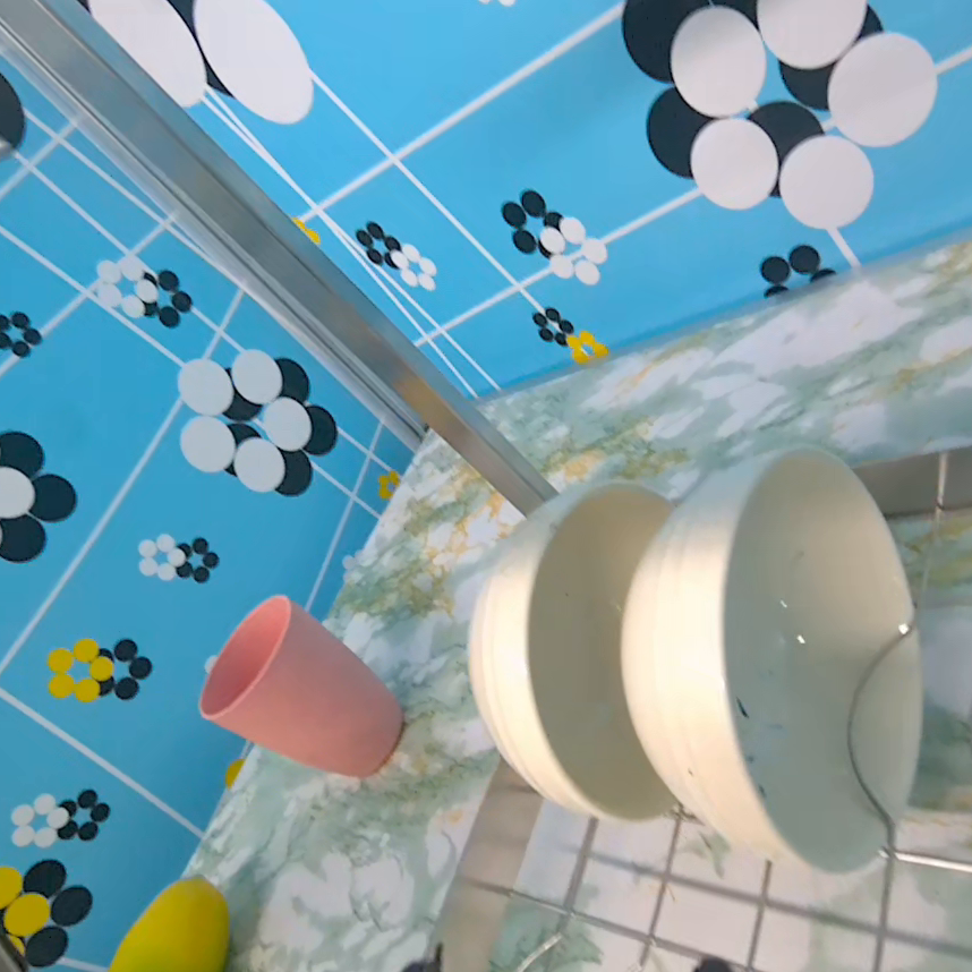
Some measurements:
Q1. Suppose someone pokes the cream-white bowl at column 783, row 779 so it slides right in the picture; does it go away from the centre or toward the centre of the frame?
A: toward the centre
B: away from the centre
A1. B

Q2. If this picture were rotated 90 degrees counterclockwise, which of the pink cup or the yellow-green fruit at column 171, row 960 would be further left?
A: the pink cup
B: the yellow-green fruit
A2. A

Q3. If you were moving the cream-white bowl at column 783, row 779 instead, would you move it left or right, as the camera sees it, to put it dead centre?
A: right
B: left
A3. B

Q4. For the pink cup to come late in a sideways sweep across the picture, which side should the sweep start on, left or right?
A: right
B: left
A4. A

Q5. If paint floods the photo upward from the bottom, does the yellow-green fruit at column 171, row 960 stay clear of it longer than the pink cup?
A: no
B: yes
A5. A

